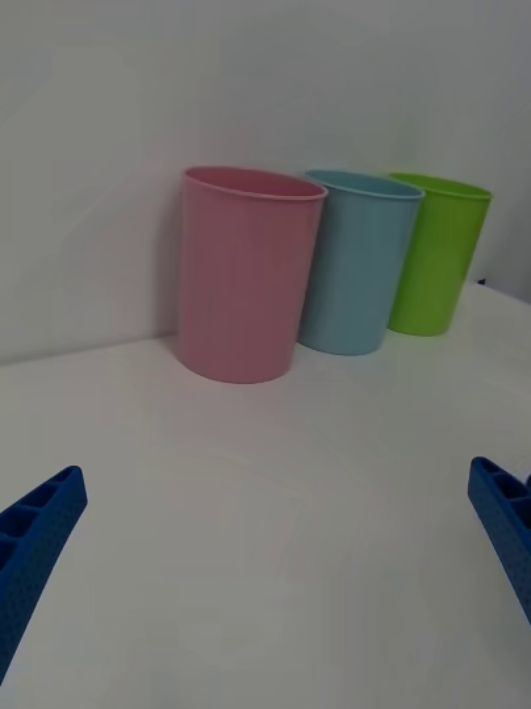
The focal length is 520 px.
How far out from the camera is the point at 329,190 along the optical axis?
55.8 centimetres

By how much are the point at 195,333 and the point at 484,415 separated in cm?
33.4

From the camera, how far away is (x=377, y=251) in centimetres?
59.3

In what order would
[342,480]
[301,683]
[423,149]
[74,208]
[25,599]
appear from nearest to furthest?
1. [25,599]
2. [301,683]
3. [342,480]
4. [74,208]
5. [423,149]

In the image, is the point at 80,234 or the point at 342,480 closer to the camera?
the point at 342,480

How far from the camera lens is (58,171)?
0.505 m

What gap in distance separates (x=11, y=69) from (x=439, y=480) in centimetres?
52.6

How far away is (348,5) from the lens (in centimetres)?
58.1

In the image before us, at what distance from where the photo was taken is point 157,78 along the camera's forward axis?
50.9cm

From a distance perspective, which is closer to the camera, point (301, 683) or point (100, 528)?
point (301, 683)

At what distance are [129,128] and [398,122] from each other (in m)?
0.397

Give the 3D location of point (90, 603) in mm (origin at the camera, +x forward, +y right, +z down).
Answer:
(335, -111, 157)

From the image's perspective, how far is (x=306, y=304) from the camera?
2.137ft

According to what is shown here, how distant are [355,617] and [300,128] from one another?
53.6 cm

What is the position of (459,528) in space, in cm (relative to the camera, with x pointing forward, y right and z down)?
(41.8, 15.7, 14.0)

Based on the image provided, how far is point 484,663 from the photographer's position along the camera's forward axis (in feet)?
1.067

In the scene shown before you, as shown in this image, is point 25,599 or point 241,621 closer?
point 25,599

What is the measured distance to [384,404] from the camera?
573 millimetres

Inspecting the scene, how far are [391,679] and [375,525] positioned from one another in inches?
4.67

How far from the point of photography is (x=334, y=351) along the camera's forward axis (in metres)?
0.669

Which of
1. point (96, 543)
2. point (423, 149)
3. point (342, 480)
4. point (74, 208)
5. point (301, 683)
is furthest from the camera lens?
point (423, 149)

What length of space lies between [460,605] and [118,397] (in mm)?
357

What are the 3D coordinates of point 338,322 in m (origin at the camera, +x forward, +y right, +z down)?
(0.645, 0.092, -0.040)
